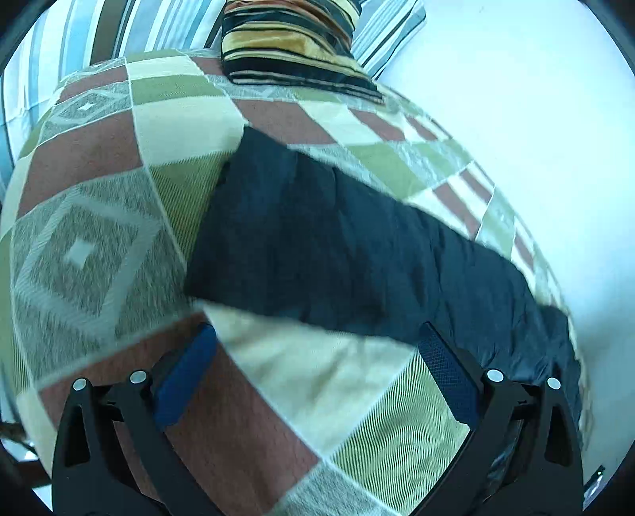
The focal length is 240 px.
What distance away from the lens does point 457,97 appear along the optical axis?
60.5 cm

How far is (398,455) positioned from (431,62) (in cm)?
101.8

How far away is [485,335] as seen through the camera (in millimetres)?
176

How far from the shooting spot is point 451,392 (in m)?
0.071

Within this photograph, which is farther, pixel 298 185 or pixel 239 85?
pixel 239 85

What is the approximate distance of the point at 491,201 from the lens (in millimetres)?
471

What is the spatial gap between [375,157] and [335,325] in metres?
0.240

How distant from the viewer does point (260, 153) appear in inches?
5.57

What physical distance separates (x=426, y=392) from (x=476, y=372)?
87mm

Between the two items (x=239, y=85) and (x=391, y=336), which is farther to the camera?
(x=239, y=85)

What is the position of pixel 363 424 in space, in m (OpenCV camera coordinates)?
(0.024, 0.088, 0.105)

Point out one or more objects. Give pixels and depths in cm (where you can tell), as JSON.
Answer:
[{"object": "patchwork bedspread", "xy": [99, 246]}, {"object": "dark navy quilted jacket", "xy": [357, 254], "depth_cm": 14.3}]

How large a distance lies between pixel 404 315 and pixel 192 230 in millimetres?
132

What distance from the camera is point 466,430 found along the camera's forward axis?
128mm

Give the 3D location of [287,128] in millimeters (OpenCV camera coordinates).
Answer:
(-32, -136, 235)

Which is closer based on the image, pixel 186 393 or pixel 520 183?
pixel 186 393

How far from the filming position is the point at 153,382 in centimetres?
6.0

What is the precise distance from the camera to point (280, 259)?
0.395 feet
